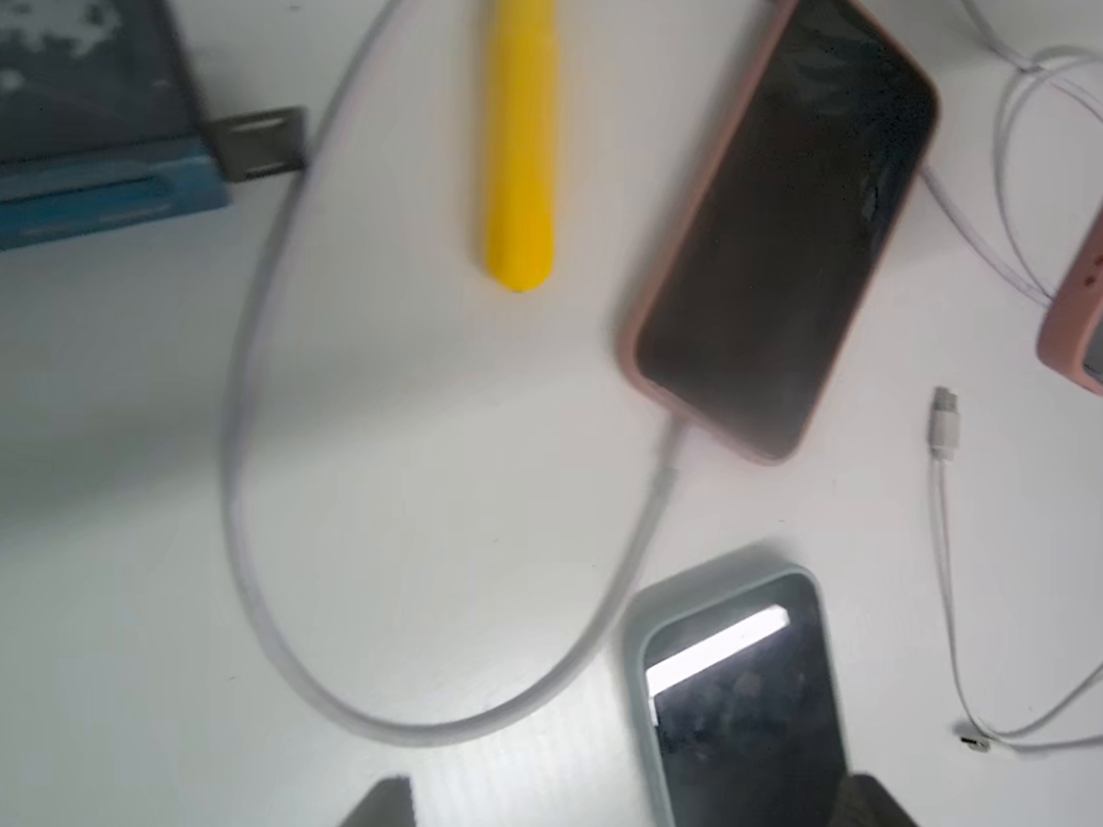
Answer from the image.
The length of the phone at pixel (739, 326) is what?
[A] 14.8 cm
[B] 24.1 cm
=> A
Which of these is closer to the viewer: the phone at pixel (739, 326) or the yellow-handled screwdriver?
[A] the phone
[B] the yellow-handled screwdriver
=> B
